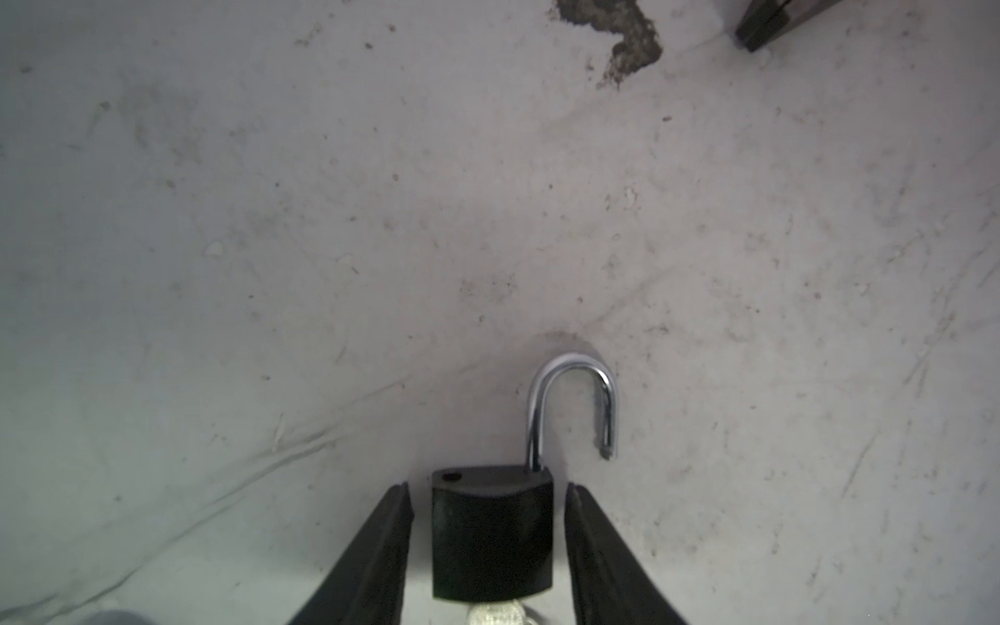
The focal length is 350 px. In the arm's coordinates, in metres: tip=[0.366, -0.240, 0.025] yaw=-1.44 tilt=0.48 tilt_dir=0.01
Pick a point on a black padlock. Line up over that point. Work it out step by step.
Black padlock: at (493, 533)
Spot straight below the gripper: (488, 511)
Error right in the picture ~ 0.001 m
Error up in the picture ~ 0.000 m
Picture right, in the arm's axes = (cos(yaw), sin(yaw)) = (cos(-1.44), sin(-1.44)) = (0.130, -0.991)
Picture up, in the arm's axes = (-sin(yaw), cos(yaw)) = (0.991, 0.130)
Move = error right * picture right + error up * picture up = 0.001 * (0.130, -0.991) + 0.000 * (0.991, 0.130) = (0.000, -0.001) m
Target = tip + move = (0.366, -0.240) + (0.000, -0.001) = (0.366, -0.241) m
Distance to move = sqrt(0.000**2 + (-0.001)**2) = 0.001 m
Lined up already (within 0.02 m)? 0.001 < 0.02, so yes
